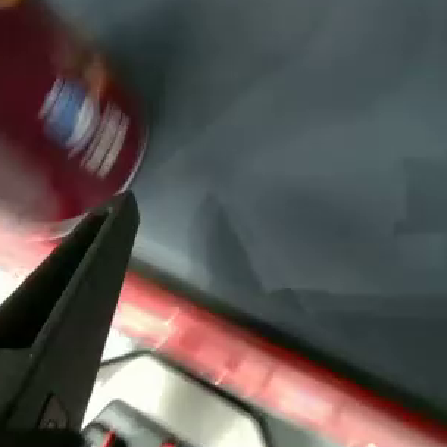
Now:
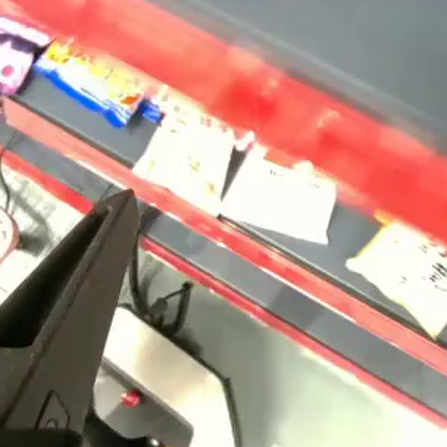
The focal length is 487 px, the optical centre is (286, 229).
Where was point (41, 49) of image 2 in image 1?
hidden
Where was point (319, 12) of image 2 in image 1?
[288, 263]
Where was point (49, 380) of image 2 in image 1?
on the gripper
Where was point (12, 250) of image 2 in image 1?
hidden
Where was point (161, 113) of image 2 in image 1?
hidden
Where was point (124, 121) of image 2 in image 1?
hidden
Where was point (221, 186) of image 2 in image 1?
hidden
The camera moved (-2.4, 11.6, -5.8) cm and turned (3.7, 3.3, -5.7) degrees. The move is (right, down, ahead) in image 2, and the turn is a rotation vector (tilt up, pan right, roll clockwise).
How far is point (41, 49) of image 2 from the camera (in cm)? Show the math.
Same point in image 1: hidden, so can't triangulate
Depth by eye ≈ 68.3 cm
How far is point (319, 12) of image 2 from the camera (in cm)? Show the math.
Same point in image 1: (288, 263)
Lens distortion: small
With the camera's turn undone = (288, 263) rotated by (-3.7, -3.3, 5.7) degrees = (255, 293)
Parallax in y = 293 - 12 = 281 px
Pixels from centre = 293 - 229 = 64 px
Depth = (focal length · move down - pixels from centre · move ahead) / parallax = (487 · 11.6 - 64 · (-5.8)) / 281 = (5649.2 - (-371.2)) / 281 = 6020.4 / 281 = 21.4 cm
